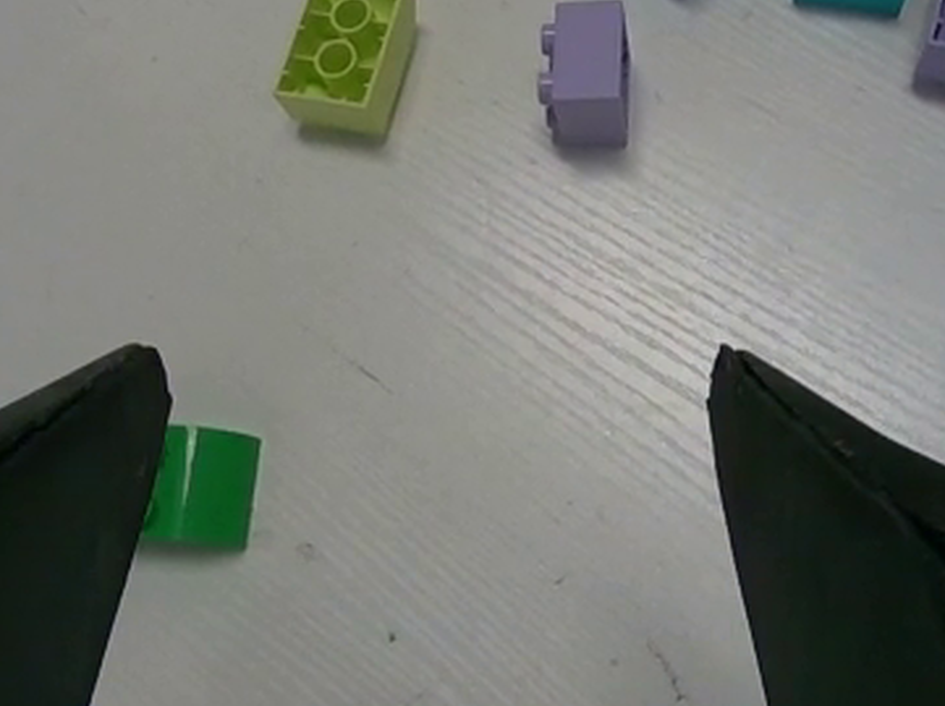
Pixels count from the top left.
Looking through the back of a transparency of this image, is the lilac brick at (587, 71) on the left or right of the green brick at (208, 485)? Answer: left
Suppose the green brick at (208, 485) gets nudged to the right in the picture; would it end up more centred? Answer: yes
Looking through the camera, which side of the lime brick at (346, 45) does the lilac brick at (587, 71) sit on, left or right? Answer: right
